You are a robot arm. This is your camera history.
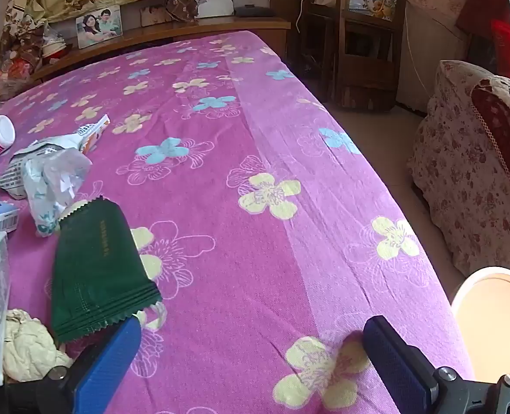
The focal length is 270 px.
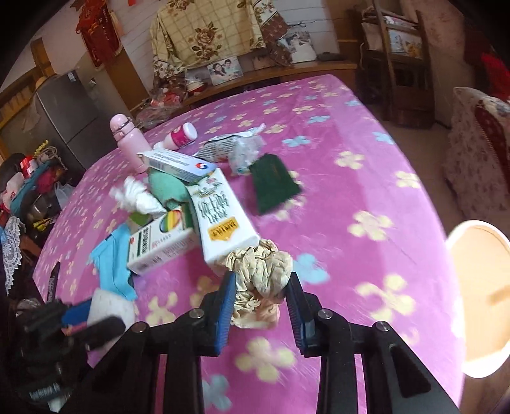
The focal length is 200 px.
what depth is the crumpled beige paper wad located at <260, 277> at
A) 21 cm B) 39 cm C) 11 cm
C
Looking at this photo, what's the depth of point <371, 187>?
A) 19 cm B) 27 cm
A
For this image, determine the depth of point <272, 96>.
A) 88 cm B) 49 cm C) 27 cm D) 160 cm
B
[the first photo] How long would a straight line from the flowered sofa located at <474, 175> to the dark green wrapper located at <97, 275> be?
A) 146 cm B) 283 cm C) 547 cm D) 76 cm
D
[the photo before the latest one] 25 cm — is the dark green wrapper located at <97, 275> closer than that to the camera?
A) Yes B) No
A
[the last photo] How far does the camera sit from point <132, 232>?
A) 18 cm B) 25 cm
B
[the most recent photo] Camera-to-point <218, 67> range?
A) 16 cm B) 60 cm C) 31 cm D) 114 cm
D
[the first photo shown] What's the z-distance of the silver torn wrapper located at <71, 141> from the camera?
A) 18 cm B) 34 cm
A
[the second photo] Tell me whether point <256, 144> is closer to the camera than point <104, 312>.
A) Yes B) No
B
